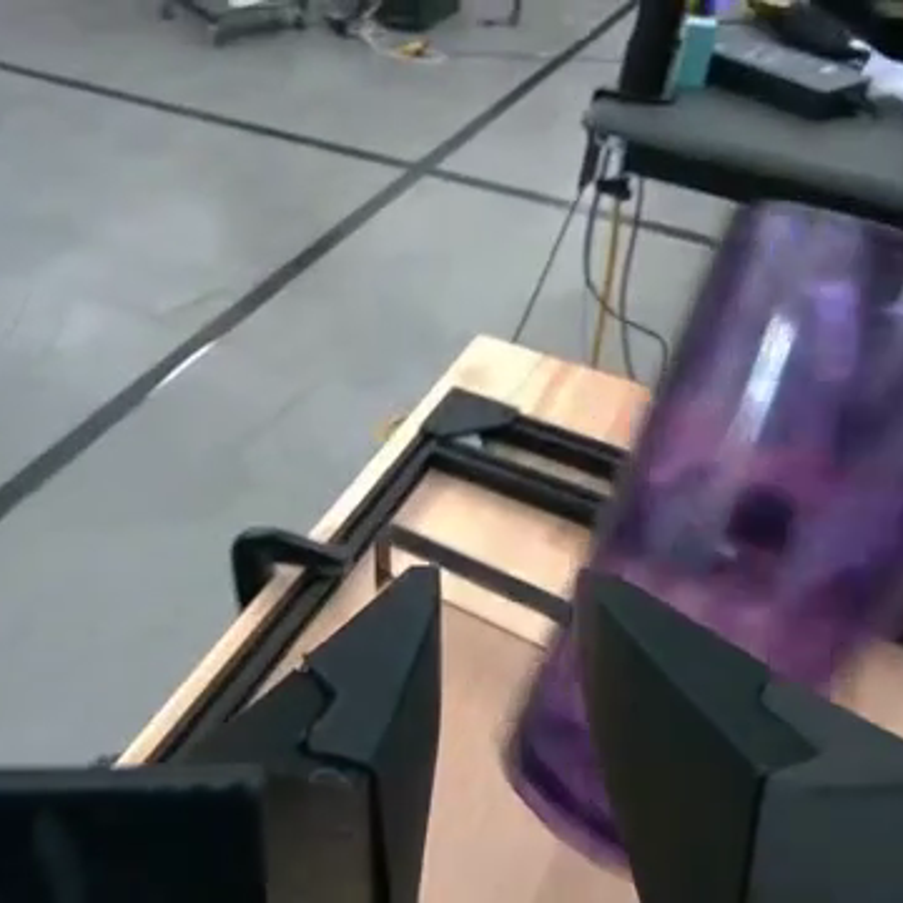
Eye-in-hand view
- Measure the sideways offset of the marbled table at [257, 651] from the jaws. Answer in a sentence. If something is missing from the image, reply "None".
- None
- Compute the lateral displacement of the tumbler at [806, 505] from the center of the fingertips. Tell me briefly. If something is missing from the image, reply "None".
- Something like 7.1 centimetres to the right.
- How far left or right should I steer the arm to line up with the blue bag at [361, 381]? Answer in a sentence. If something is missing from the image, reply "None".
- None
